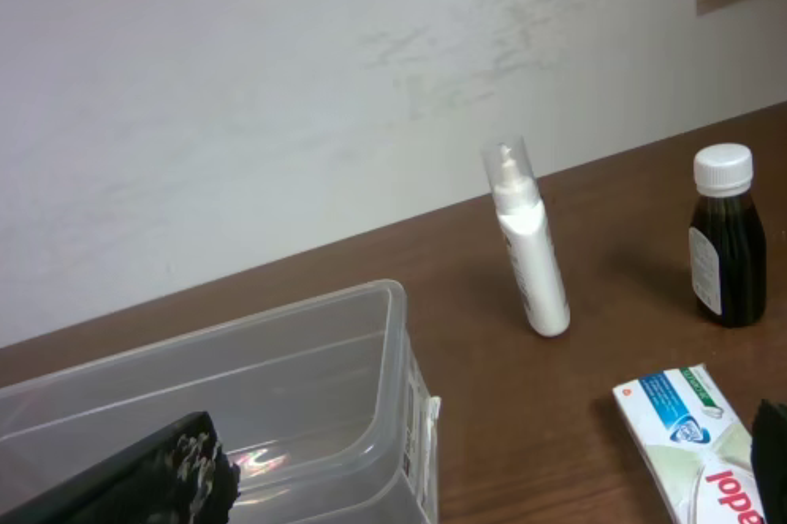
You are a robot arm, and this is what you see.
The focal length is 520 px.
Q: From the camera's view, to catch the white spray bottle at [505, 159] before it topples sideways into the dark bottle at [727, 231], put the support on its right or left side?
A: Right
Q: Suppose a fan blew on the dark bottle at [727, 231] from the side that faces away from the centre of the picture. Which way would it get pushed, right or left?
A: Left
